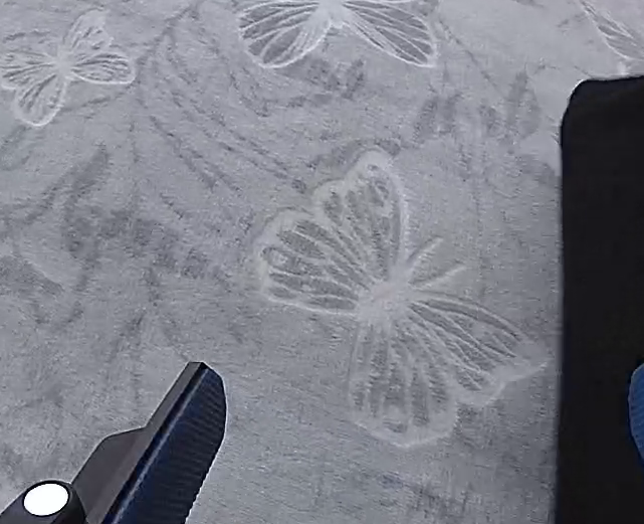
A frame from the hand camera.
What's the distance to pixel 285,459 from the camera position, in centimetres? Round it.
It's roughly 20 cm from the lens.
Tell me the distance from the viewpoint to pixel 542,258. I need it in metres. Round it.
About 0.26 m.
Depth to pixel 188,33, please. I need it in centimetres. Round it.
Somewhere near 29 cm.
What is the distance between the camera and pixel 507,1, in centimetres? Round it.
Its depth is about 37 cm.
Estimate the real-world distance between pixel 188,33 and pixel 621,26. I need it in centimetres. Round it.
About 31 cm.
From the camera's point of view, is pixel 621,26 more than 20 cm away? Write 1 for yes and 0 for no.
1
